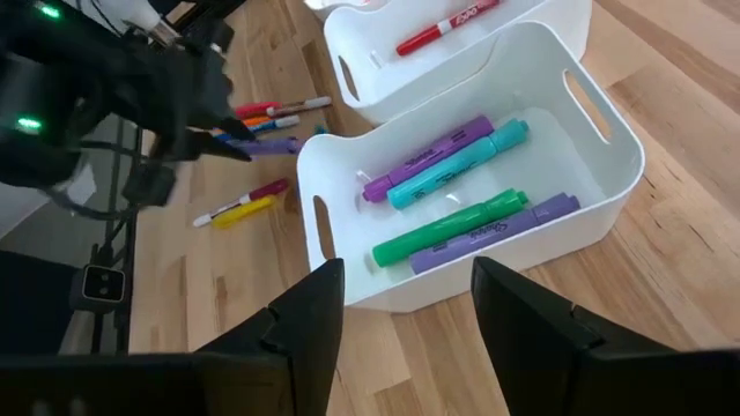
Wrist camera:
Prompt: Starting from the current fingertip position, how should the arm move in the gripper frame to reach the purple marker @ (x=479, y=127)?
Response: Right 6.9 cm, up 1.1 cm and forward 20.2 cm.

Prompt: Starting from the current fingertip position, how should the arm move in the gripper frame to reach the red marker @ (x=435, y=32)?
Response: Right 4.6 cm, up 8.7 cm and forward 31.2 cm.

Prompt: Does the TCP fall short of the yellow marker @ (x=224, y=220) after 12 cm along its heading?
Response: Yes.

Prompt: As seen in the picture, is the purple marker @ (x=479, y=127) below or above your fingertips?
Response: Above.

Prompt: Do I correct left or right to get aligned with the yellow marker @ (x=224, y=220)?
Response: Left.

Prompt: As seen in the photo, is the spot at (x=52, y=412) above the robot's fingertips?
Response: No.

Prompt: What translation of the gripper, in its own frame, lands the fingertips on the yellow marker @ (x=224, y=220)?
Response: Left 18.0 cm, down 10.3 cm and forward 28.8 cm.

